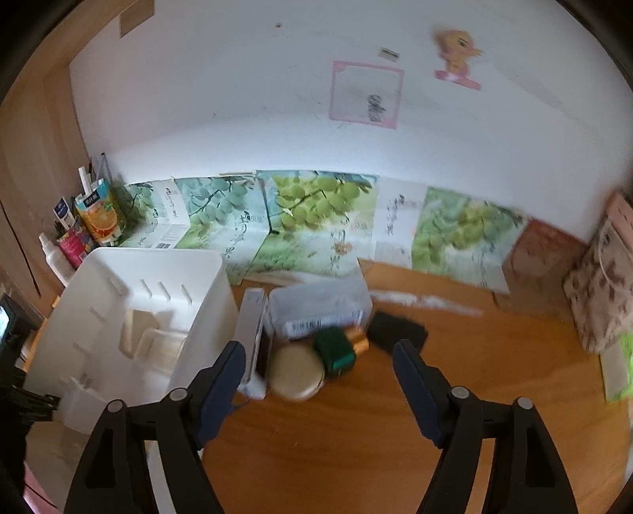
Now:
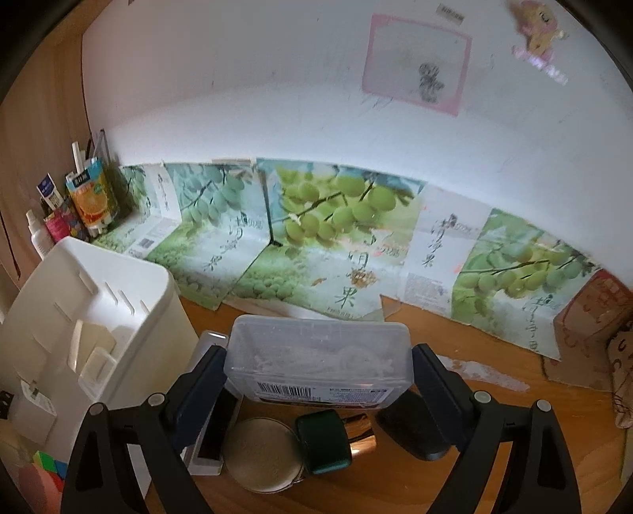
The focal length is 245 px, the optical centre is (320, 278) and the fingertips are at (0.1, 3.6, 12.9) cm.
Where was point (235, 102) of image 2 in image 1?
[236, 129]
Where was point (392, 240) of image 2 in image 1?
[360, 218]
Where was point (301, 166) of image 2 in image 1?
[290, 173]
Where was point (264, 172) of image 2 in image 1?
[263, 180]
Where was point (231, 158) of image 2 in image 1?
[236, 171]
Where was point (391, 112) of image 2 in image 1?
[351, 131]
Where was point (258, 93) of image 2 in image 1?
[254, 122]
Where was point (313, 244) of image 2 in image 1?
[304, 229]
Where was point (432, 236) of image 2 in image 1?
[388, 211]
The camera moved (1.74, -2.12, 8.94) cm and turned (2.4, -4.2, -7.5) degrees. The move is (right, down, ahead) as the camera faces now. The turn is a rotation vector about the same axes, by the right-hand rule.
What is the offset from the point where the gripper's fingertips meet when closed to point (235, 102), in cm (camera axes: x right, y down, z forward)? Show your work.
Match in image 1: (236, 129)
Lens distortion: too large to triangulate
Depth by eye ~ 17.4 cm
Right of the camera ~ -7.9 cm
Down from the camera ~ -16.4 cm
Offset = (right, down, depth) - fingertips = (-7.9, -16.4, 17.4) - (0.1, 3.6, 12.9) = (-8.0, -20.0, 4.5) cm
Between the fingers? no
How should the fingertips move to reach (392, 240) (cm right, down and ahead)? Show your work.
Match in image 1: (360, 218)
Lens distortion: small
With the camera's turn undone = (360, 218) rotated by (-2.4, 4.2, 7.5) degrees = (385, 235)
Disparity in x = 385 - 392 = -7 px, too small to triangulate
Depth by eye ~ 22.5 cm
Right of the camera ~ 6.9 cm
Down from the camera ~ -3.6 cm
Offset = (right, down, depth) - fingertips = (6.9, -3.6, 22.5) - (0.1, 3.6, 12.9) = (6.8, -7.2, 9.6) cm
Between the fingers? no
